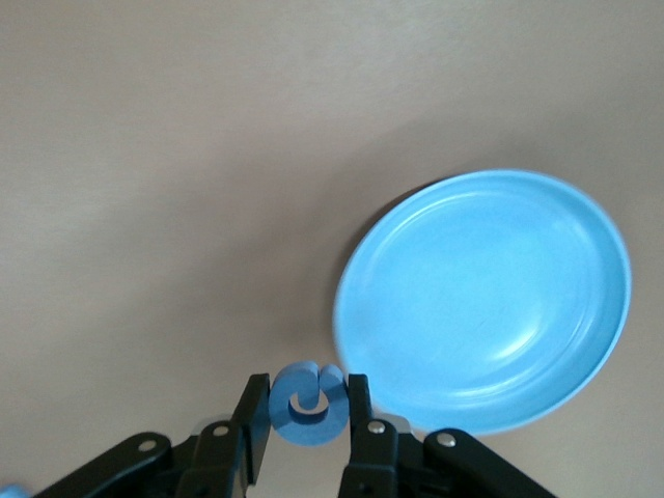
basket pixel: not in the image
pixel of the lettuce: not in view
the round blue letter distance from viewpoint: 14.5 centimetres
